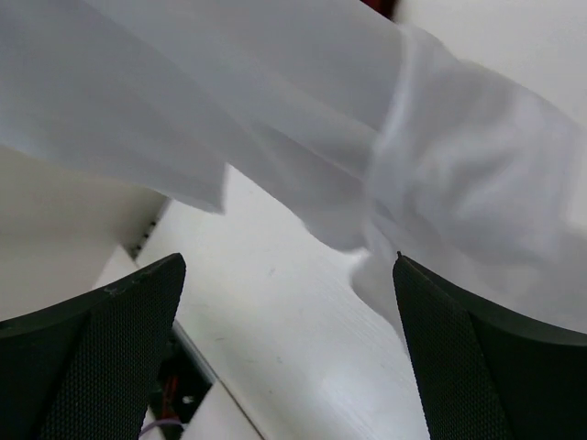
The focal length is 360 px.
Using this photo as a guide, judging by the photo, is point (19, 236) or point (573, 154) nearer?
point (573, 154)

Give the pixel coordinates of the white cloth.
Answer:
[367, 119]

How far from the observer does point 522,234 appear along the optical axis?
337mm

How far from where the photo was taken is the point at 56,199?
0.622m

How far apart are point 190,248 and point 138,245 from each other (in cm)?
18.2

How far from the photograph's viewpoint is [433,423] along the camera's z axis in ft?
0.341

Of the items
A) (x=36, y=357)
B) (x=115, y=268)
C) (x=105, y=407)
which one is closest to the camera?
(x=36, y=357)

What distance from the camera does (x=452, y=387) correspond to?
0.091 metres

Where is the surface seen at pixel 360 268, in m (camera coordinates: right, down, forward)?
(0.072, 0.062, 0.439)

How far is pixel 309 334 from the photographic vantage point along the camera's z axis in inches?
17.69

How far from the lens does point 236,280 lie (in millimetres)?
546

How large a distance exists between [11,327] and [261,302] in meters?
0.442

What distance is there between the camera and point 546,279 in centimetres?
33.0

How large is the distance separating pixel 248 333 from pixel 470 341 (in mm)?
455

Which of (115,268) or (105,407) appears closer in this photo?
(105,407)

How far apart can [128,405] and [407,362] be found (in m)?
0.333

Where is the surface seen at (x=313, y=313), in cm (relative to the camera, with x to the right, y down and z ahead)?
(1.5, 12.2, 45.6)

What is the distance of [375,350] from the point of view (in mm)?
399
